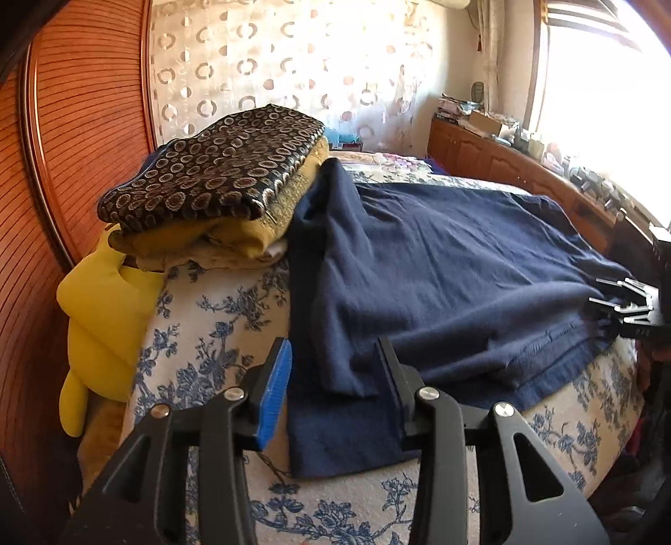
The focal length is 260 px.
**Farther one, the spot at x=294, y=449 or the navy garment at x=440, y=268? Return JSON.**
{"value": "navy garment at x=440, y=268"}

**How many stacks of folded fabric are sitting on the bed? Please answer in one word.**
One

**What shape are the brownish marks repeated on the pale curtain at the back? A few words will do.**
Rings and round dots

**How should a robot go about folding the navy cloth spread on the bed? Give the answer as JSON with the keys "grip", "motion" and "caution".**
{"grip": "pinch the cloth gently at its edges or corners", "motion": "smooth out the wrinkles, then lift one edge slowly and lay it over the opposite side", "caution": "avoid pinching the bedspread underneath or knocking the folded pile beside it"}

